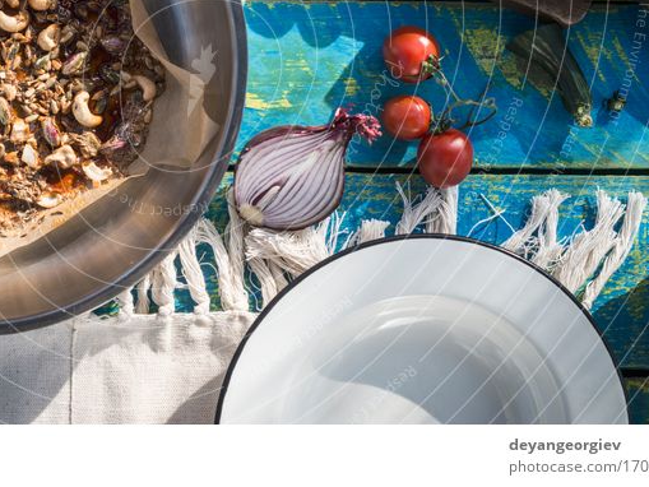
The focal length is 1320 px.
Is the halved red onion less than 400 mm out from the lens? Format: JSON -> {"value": false}
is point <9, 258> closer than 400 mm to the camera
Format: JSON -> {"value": false}
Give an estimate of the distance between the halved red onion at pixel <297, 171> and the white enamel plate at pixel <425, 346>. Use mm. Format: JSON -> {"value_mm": 133}
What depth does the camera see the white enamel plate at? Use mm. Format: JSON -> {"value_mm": 819}
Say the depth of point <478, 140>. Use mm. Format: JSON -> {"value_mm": 856}
